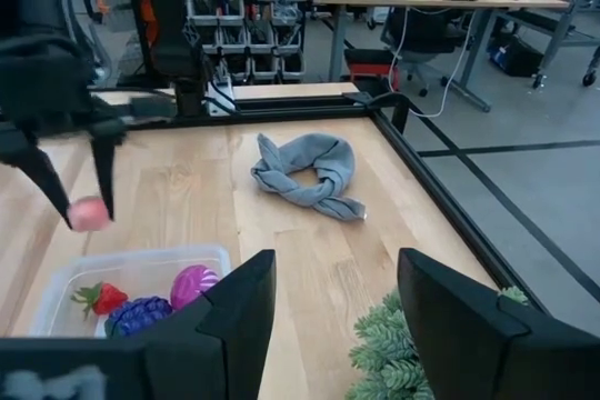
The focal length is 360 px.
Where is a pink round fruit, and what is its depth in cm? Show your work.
Location: (197, 278)
Endpoints: (170, 298), (209, 269)
Apparent span = √((209 − 170)² + (298 − 269)²) = 49 px
True span ≈ 4.7 cm
Distance = focal length × true span ÷ apparent span = 360 × 4.7 ÷ 49 = 34.5 cm
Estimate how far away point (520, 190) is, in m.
2.039
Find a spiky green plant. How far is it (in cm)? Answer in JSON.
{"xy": [385, 357], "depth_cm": 24.6}
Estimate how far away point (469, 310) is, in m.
0.067
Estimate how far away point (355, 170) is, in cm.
60.8
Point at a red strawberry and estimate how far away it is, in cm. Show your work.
Location: (103, 298)
Endpoints: (95, 284), (104, 313)
Apparent span = √((104 − 95)² + (313 − 284)²) = 30 px
True span ≈ 3.1 cm
Distance = focal length × true span ÷ apparent span = 360 × 3.1 ÷ 30 = 37.2 cm
